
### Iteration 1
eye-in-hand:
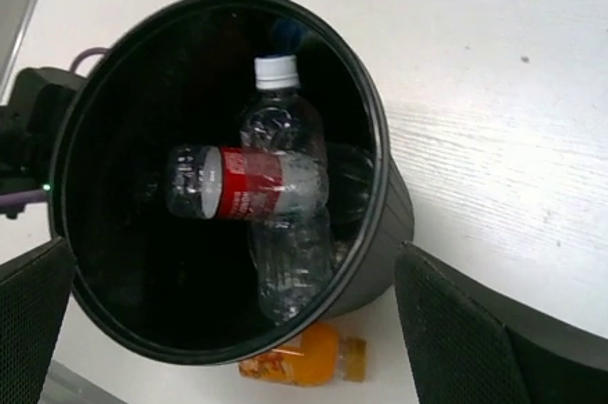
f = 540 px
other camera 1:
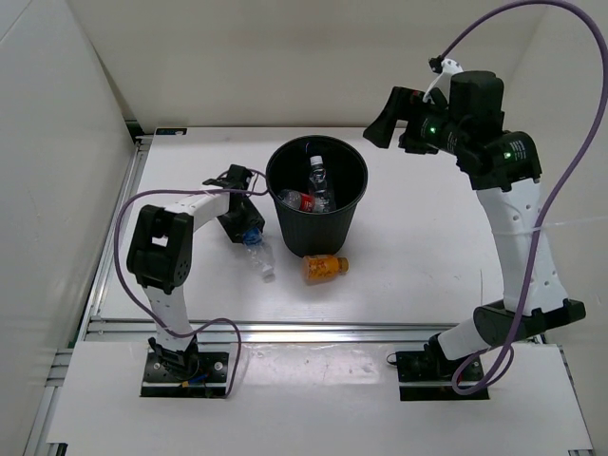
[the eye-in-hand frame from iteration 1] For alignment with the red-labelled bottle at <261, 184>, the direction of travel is right.

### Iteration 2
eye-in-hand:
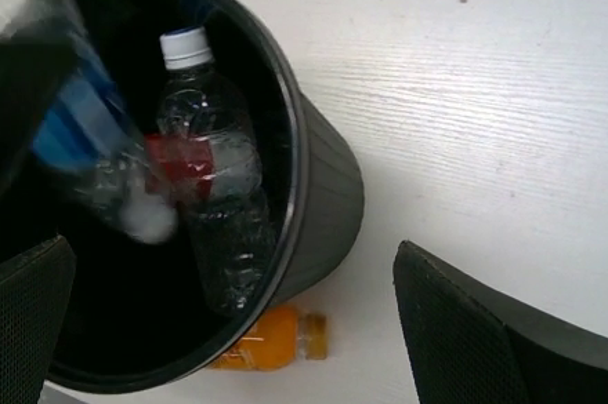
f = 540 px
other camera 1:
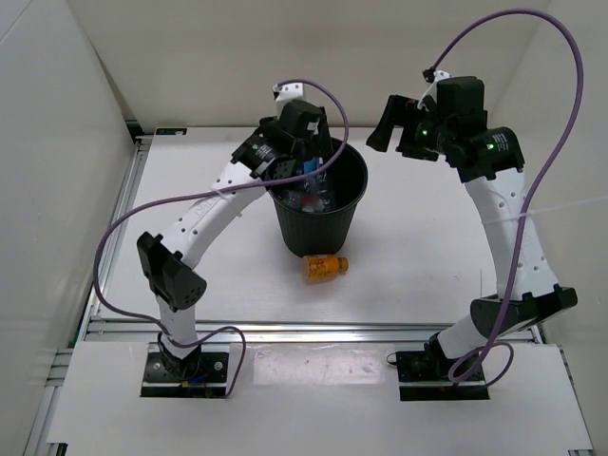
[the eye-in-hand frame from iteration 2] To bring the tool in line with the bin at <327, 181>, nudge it right.
